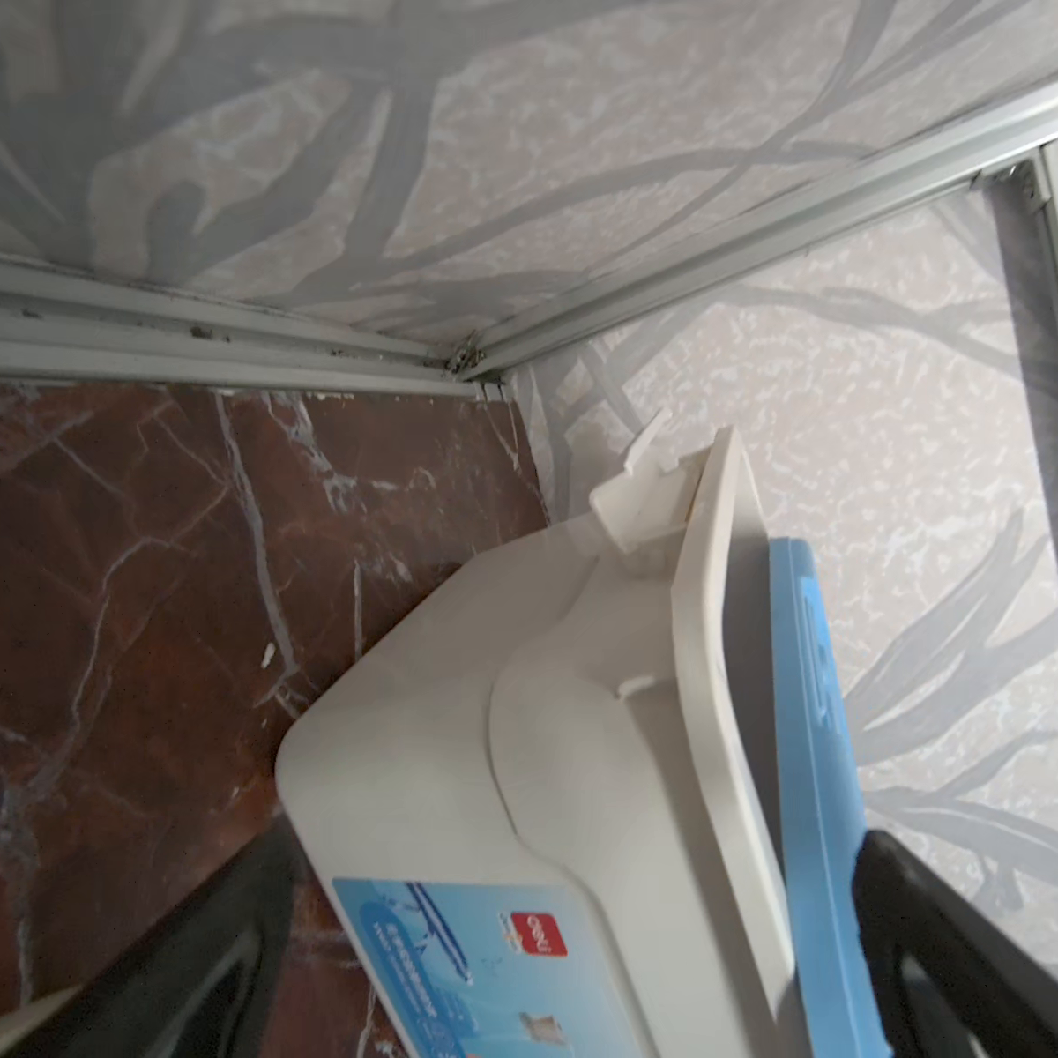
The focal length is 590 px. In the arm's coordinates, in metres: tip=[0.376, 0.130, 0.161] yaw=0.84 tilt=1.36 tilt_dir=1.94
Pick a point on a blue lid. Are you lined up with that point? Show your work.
Blue lid: pixel (823, 828)
Going straight down, the gripper lands at: (8, 908)
Error right in the picture ≈ 0.082 m
Error up in the picture ≈ 0.015 m
Picture right, in the arm's axes = (cos(yaw), sin(yaw)) = (cos(0.84), sin(0.84)) = (0.667, 0.745)
Picture up, in the arm's axes = (-sin(yaw), cos(yaw)) = (-0.745, 0.667)
Move = error right · picture right + error up · picture up = 0.082 · (0.667, 0.745) + 0.015 · (-0.745, 0.667) = (0.044, 0.071) m
New position = tip + move = (0.376, 0.130) + (0.044, 0.071) = (0.420, 0.201) m
Distance to move = √(0.044² + 0.071²) = 0.084 m
Lined up (within 0.02 m)? 0.084 ≥ 0.02, so no
